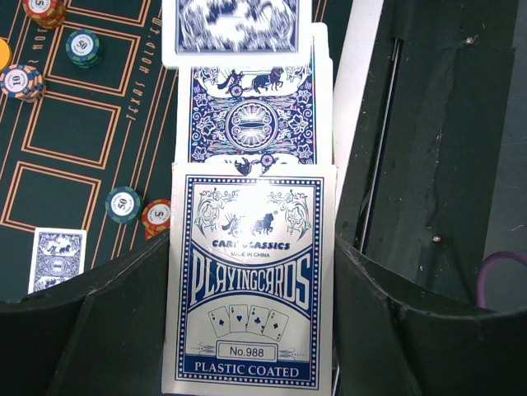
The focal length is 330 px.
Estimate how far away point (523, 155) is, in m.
0.38
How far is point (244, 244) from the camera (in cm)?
12.6
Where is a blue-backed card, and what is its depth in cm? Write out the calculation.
Pixel: (59, 247)
Opposite edges: (32, 259), (83, 264)
Size in pixels = sqrt((83 - 32)^2 + (264 - 259)^2) = 51 px
Actual size ≈ 6.2 cm
Distance from the camera = focal length * actual size / size in pixels = 330 * 6.2 / 51 = 40.1 cm
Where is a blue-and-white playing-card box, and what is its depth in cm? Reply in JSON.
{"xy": [249, 307], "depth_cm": 12.2}
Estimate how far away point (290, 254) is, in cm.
12.4
